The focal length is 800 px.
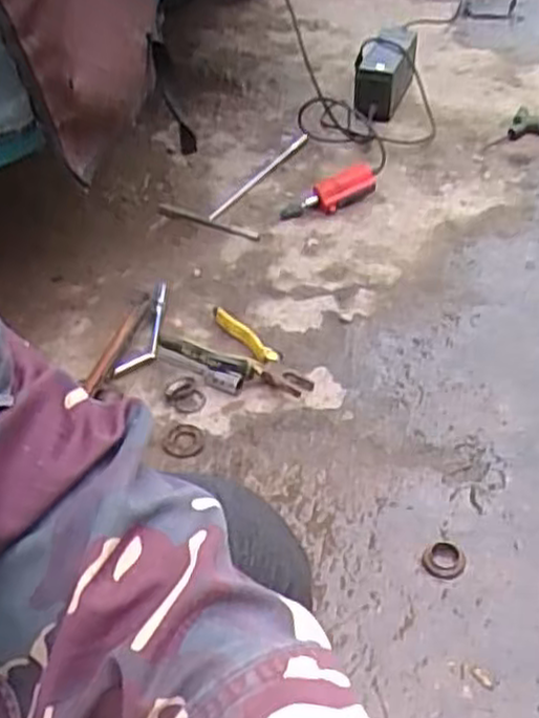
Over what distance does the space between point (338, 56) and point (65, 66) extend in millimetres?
819

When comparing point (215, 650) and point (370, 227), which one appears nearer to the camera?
point (215, 650)

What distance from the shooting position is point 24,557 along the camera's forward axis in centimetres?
30.7

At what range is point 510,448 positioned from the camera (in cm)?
86.3

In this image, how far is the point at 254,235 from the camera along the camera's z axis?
114.4 cm

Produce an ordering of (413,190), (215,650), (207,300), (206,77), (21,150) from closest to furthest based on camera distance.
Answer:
(215,650)
(21,150)
(207,300)
(413,190)
(206,77)

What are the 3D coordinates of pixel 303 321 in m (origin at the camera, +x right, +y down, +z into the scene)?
(0.044, -0.047, 1.027)

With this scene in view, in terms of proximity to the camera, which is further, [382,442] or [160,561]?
[382,442]

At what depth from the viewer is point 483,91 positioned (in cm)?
139.0

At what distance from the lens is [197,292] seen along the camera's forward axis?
3.594ft

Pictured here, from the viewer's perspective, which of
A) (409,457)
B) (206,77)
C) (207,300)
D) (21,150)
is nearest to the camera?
(21,150)

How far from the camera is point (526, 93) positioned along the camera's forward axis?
4.478 ft

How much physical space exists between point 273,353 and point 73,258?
356 mm

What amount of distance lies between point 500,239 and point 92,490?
0.919 meters

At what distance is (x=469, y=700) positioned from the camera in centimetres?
65.7

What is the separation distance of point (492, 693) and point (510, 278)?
561 mm

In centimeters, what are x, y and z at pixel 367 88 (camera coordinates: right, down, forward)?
(15.6, -42.2, 130.4)

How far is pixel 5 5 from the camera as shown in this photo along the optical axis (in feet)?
2.199

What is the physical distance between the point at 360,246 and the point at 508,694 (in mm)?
651

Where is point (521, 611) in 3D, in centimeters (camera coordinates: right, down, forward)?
(23.4, 23.4, 71.4)

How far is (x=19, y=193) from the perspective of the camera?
1.350 m

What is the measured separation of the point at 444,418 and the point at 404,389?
0.065m
